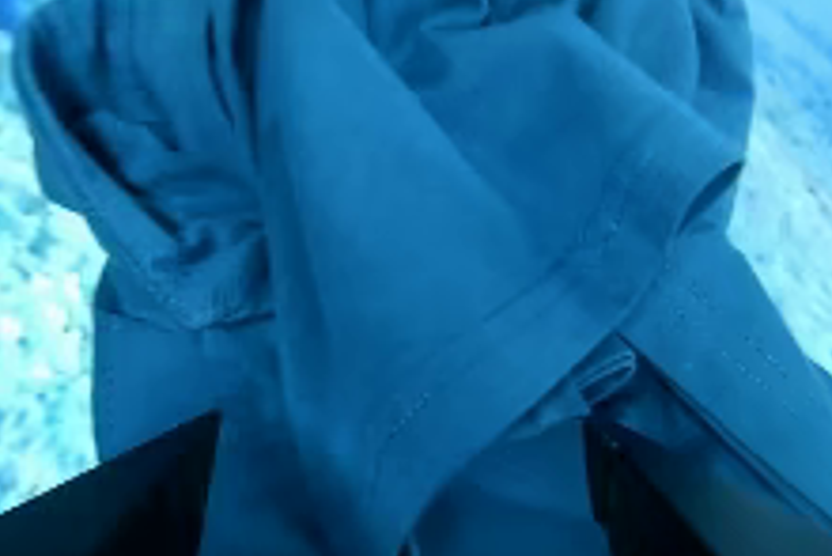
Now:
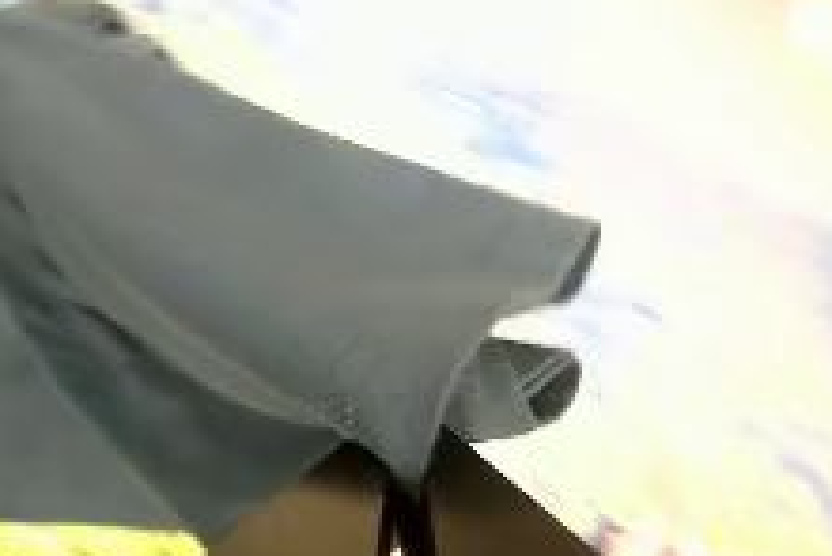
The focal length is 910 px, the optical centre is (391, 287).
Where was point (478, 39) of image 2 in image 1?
out of view
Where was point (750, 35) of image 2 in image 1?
out of view
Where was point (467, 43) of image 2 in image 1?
out of view
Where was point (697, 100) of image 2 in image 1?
out of view
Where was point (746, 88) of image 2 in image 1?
out of view
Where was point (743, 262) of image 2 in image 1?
out of view
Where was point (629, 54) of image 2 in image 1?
out of view
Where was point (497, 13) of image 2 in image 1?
out of view
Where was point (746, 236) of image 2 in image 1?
out of view
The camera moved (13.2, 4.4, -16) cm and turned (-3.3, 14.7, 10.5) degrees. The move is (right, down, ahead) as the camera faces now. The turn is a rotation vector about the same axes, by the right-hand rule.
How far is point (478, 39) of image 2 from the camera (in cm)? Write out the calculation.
In image 1: out of view, so can't triangulate
Estimated depth ≈ 51.2 cm
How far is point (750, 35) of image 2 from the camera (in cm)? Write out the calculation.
In image 1: out of view, so can't triangulate
Estimated depth ≈ 56.8 cm
